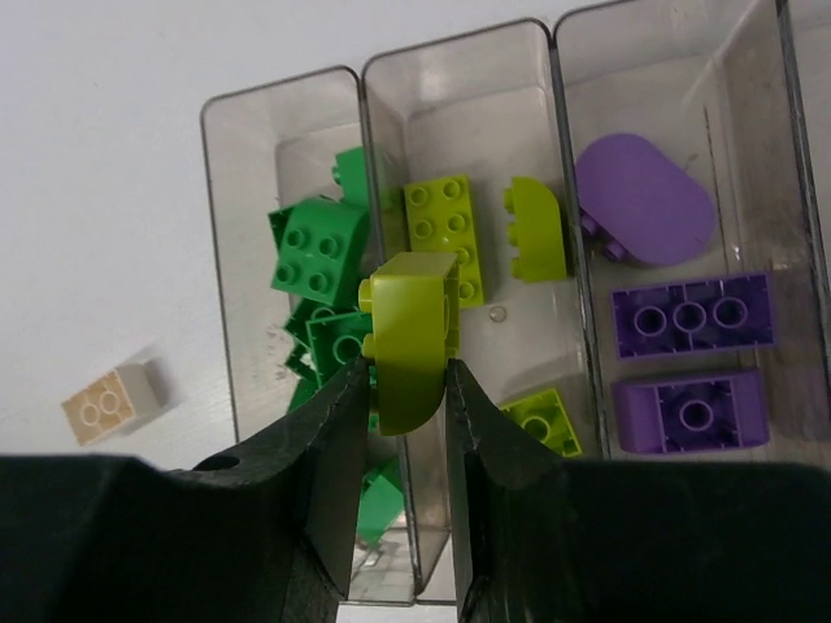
Q1. To slide the tan lego at (122,396) toward the purple brick at (699,412), which way do I push it, left or right, from the camera's view?
A1. Right.

Q2. Would the yellow-green lego at (410,295) need a longer hook than the tan lego at (122,396) to pull it in to the camera?
A2. No.

Q3. If the photo were read like a map with north at the top, which of the tan lego at (122,396) or the yellow-green lego at (410,295) would be further south?
A3. The tan lego.

Q4. Suppose a depth sensor read the yellow-green lego at (410,295) as exactly as far away as the tan lego at (122,396), and the reading for the tan lego at (122,396) was accurate. Was the reading for the yellow-green lego at (410,295) too low or too high?
A4. Too high.

Q5. Suppose the image is mirrored across its vertical midline. Is the tan lego at (122,396) then right or left of centre?
A5. Right.

Q6. Pulling the purple brick at (699,412) toward the side edge of the photo it's closest to: right or left?
A6. Right.

